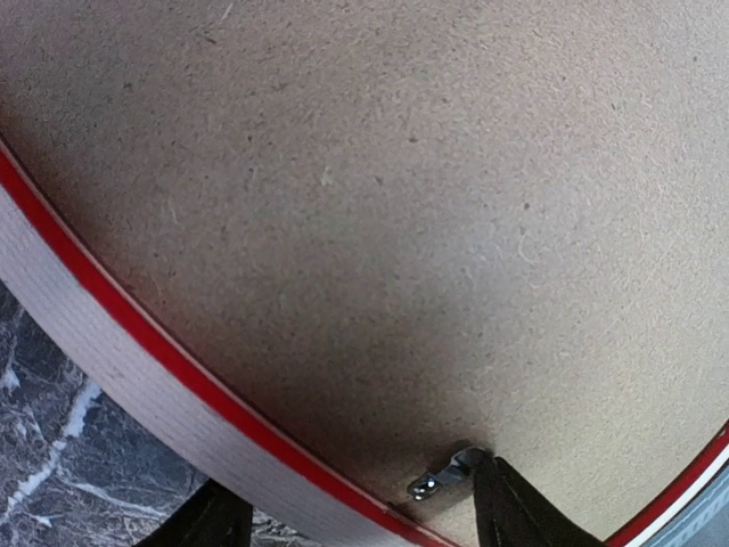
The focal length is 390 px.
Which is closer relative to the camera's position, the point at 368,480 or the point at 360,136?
the point at 360,136

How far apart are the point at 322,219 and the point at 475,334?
4.0cm

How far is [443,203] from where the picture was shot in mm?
71

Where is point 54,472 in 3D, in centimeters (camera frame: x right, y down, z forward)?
(-10.1, 6.6, 9.2)

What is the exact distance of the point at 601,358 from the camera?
8.7 cm

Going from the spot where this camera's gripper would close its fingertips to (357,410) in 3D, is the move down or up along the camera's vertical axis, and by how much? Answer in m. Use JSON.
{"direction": "up", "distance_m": 0.024}

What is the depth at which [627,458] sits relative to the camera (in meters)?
0.103

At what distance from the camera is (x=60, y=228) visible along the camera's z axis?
2.44 inches

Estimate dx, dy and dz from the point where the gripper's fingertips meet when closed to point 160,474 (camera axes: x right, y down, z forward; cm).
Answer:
(-6.0, 0.5, 0.3)

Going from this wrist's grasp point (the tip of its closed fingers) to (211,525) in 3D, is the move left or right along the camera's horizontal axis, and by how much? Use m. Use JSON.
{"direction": "left", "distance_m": 0.031}

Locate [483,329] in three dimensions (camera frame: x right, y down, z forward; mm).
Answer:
(27, 12, 80)

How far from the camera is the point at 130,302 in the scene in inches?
2.71

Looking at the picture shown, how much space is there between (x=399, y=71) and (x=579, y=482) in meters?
0.130

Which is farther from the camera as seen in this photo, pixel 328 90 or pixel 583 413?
pixel 583 413

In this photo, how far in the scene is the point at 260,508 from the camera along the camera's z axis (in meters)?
0.078

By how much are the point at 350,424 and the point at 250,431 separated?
0.023 meters

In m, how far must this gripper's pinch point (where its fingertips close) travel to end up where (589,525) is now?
0.103

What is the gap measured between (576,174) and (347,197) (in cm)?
4.9

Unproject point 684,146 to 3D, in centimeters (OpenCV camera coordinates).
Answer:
(8.4, -3.3, 7.1)

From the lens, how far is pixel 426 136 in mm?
67

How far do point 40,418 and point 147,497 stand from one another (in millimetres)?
42

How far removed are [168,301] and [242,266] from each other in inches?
0.68

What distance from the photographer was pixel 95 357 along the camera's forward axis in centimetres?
6.3

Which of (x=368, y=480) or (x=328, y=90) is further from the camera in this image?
(x=368, y=480)

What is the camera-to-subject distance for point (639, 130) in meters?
0.069
